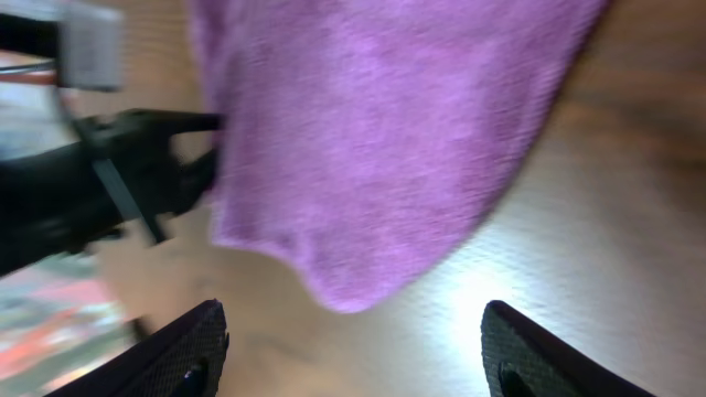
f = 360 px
1. Does the small white tag at 92,23 appear somewhere other than right of the photo's centre?
(A) yes
(B) no
(A) yes
2. Should a centred tool travel towards or away from the left side of the frame to grab the small white tag at 92,23?
(A) away from
(B) towards
(B) towards
